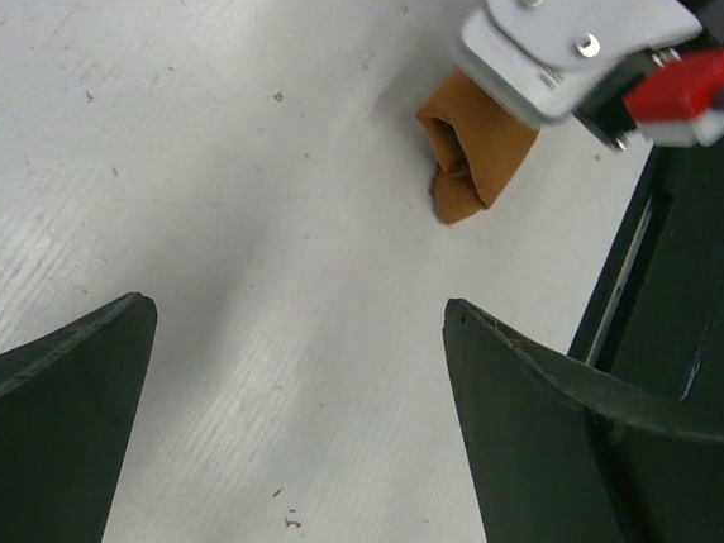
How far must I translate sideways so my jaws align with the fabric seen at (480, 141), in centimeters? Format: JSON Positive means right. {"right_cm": 8.0}
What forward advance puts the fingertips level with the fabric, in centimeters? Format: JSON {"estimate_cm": 11.7}
